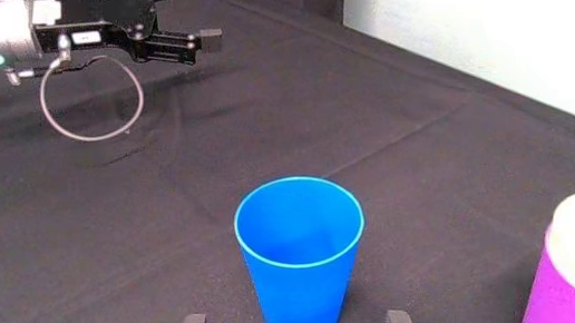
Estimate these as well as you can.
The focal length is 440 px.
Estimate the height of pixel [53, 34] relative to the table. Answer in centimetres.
about 11.6 centimetres
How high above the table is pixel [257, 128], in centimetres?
about 0.0 centimetres
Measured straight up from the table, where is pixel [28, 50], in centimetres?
about 10.7 centimetres
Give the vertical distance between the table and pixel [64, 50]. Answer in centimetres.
about 10.5 centimetres
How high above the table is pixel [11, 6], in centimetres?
about 14.0 centimetres
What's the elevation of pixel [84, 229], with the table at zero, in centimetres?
about 0.0 centimetres
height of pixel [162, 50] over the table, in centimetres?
about 9.4 centimetres
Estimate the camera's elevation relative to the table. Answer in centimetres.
about 23.4 centimetres
